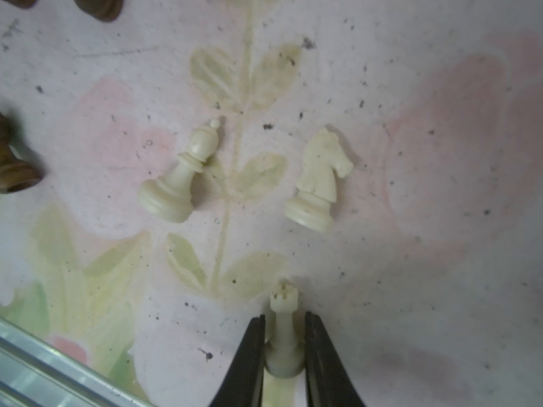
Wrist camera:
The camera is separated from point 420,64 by 0.07 m.
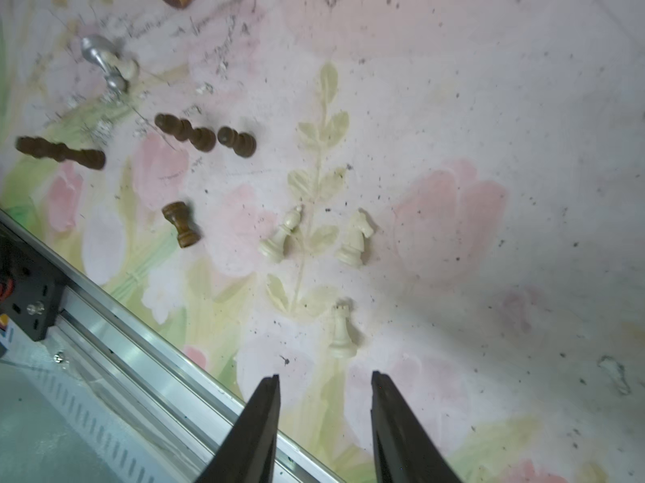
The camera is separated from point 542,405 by 0.14 m.
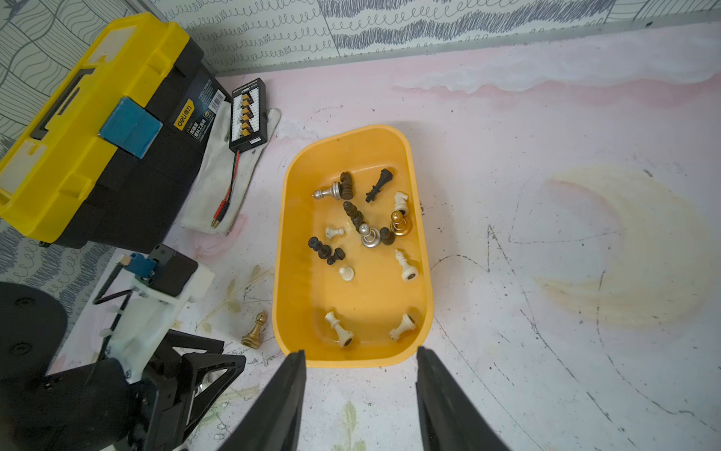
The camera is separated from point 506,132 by 0.32 m.
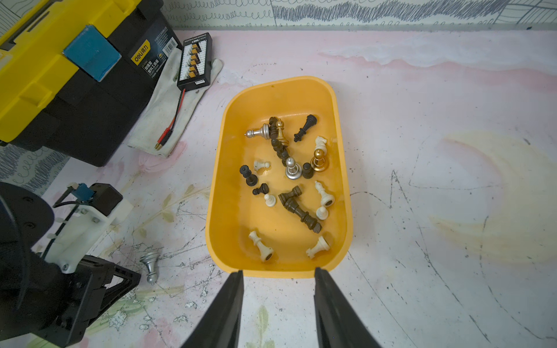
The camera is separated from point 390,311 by 0.21 m.
